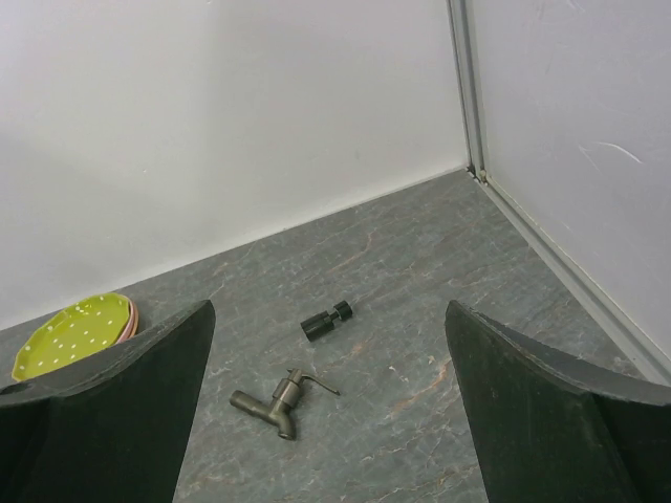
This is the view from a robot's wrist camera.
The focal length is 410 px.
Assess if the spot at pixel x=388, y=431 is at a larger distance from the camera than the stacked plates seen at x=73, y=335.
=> no
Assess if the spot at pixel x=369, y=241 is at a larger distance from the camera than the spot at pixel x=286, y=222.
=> no
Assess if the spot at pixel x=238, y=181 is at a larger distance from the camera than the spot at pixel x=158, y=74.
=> yes
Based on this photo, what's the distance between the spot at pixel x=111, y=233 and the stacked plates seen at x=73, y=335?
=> 8 inches
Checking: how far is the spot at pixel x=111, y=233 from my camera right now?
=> 31 inches
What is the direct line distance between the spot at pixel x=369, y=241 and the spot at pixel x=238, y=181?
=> 11 inches
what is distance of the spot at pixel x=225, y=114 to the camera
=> 27 inches
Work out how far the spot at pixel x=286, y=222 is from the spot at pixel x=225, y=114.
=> 9 inches
